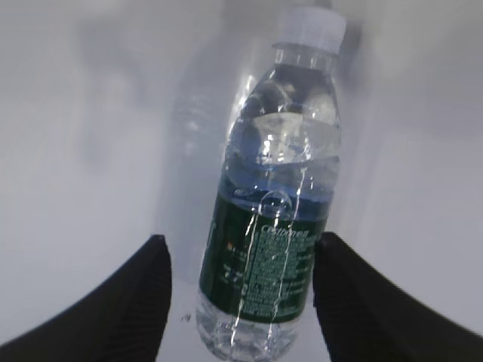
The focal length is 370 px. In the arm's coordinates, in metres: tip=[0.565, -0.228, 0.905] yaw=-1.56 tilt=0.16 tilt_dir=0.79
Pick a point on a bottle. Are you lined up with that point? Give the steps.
Bottle: pixel (281, 164)
Where the gripper would land: (250, 186)
Gap right in the picture ≈ 0.014 m
Gap up in the picture ≈ 0.011 m
Picture right, in the arm's axes = (cos(yaw), sin(yaw)) = (cos(-1.56), sin(-1.56)) = (0.011, -1.000)
Picture up, in the arm's axes = (-sin(yaw), cos(yaw)) = (1.000, 0.011)
Move = gap right × picture right + gap up × picture up = 0.014 × (0.011, -1.000) + 0.011 × (1.000, 0.011) = (0.011, -0.014) m
Target = tip + move = (0.565, -0.228) + (0.011, -0.014) = (0.576, -0.242) m
Distance to move = √(0.011² + (-0.014)²) = 0.018 m
Lined up (within 0.02 m)? 0.018 < 0.02, so yes
